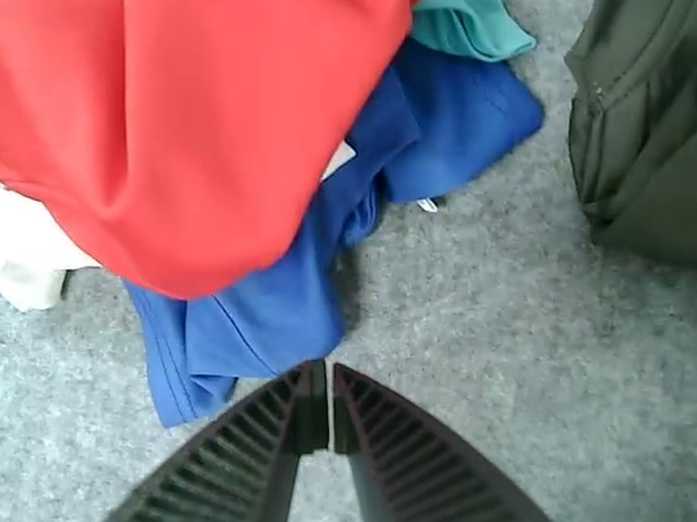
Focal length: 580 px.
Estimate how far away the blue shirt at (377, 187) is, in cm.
26.3
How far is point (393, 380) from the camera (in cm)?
26.1
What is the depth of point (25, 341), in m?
0.311
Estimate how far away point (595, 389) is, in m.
0.239
